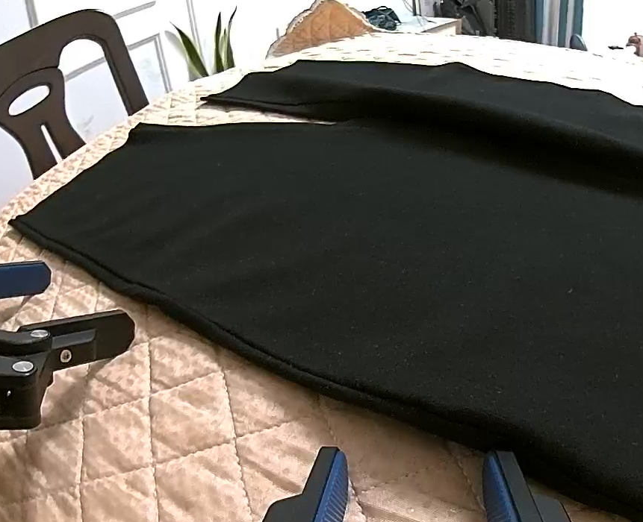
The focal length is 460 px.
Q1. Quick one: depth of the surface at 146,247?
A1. 0.233 metres

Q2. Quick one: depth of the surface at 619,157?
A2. 0.227 metres

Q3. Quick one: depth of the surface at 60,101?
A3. 0.621 metres

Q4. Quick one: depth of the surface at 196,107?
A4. 0.432 metres

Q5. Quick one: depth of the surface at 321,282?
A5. 0.184 metres

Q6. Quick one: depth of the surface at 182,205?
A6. 0.263 metres

